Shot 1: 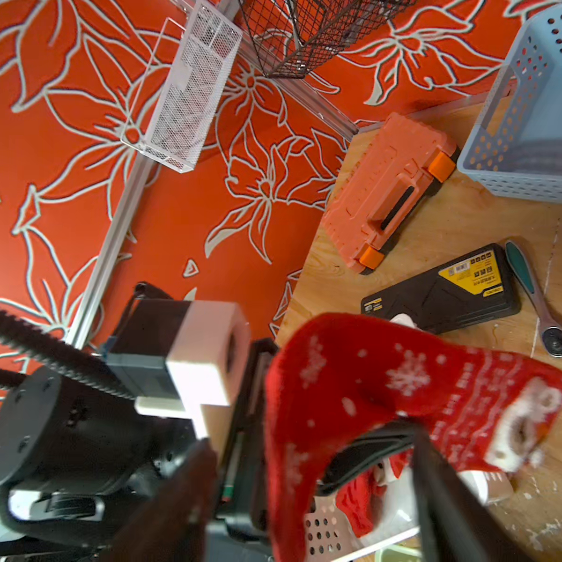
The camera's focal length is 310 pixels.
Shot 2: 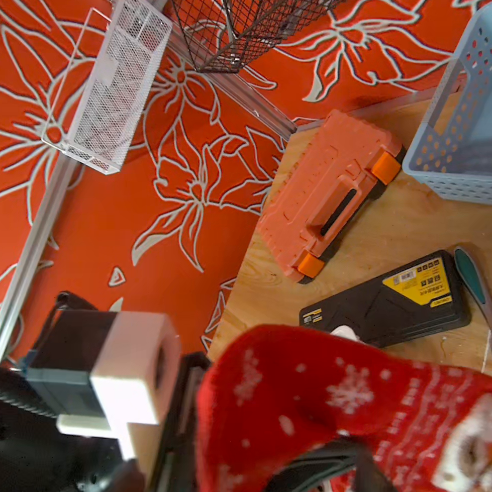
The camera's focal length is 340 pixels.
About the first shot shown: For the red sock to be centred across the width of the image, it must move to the left.
